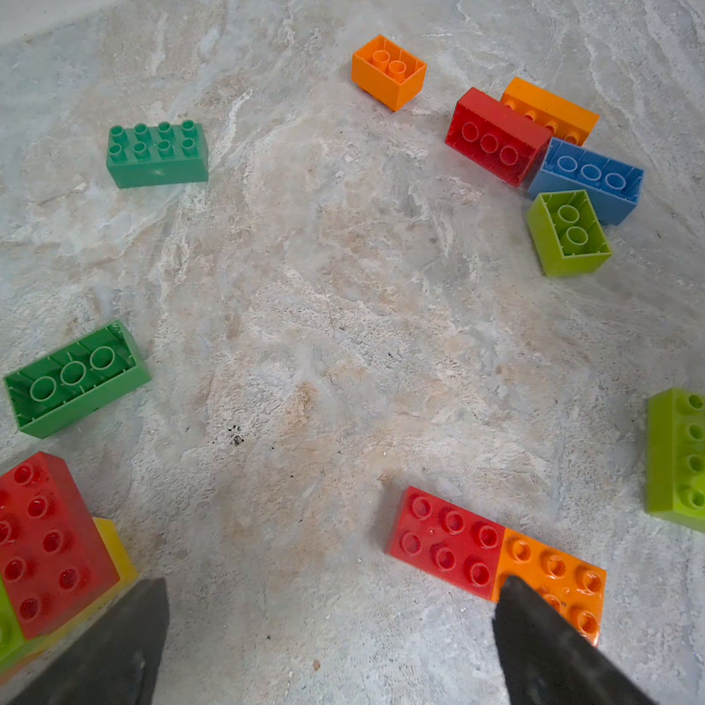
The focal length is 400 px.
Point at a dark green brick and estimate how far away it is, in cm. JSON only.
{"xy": [156, 156], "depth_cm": 26.9}
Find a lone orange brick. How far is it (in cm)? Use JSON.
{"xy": [389, 70], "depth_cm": 29.6}
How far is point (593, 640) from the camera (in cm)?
17.3
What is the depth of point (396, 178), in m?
0.286
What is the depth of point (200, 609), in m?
0.190
